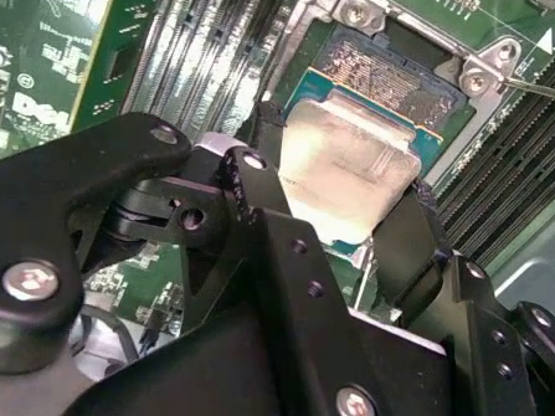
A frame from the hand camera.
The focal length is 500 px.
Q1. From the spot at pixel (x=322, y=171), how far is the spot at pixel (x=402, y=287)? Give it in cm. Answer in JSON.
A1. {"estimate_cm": 4.1}

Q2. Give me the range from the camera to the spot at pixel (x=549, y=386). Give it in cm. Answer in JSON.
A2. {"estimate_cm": 9.8}

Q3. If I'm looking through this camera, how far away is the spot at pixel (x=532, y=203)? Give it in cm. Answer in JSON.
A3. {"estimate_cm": 18.8}

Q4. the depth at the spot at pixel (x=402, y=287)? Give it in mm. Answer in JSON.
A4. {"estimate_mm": 128}

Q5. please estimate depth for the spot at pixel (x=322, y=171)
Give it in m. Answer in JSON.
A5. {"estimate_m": 0.145}

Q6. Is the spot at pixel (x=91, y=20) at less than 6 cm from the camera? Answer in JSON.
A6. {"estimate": false}

